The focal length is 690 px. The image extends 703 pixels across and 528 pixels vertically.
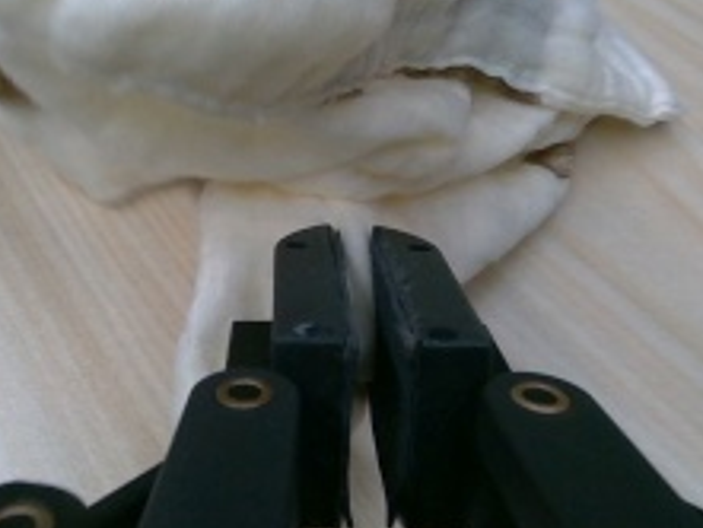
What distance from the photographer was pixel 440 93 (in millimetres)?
116

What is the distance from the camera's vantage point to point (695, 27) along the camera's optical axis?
0.593ft

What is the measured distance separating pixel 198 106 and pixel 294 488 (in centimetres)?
6.2

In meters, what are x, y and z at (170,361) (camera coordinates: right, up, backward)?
(-0.034, -0.018, -0.127)

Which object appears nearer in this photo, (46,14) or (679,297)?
(46,14)

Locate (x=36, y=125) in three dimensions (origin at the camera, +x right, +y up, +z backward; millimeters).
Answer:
(-64, 28, -134)

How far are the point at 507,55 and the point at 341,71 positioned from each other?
0.037 metres

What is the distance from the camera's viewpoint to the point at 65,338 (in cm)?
13.2

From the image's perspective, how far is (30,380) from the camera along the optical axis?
0.420 feet

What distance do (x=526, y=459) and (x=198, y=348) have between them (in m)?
0.063

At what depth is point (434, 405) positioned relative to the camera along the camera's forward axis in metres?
0.075

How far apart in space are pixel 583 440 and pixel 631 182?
0.106 m

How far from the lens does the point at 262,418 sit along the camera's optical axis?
0.066 meters

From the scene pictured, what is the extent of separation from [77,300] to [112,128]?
0.129 feet

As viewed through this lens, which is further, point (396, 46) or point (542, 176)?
point (542, 176)

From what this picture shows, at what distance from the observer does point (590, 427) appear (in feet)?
0.218

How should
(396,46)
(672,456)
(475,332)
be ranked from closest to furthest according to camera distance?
(475,332)
(396,46)
(672,456)

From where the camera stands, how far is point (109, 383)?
129 mm

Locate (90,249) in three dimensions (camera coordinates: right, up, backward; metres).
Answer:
(-0.055, 0.003, -0.142)

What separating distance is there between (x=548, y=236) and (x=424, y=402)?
3.19 inches

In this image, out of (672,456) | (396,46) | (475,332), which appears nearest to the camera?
(475,332)

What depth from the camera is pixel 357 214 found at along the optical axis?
123mm

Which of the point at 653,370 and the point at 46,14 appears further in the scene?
the point at 653,370
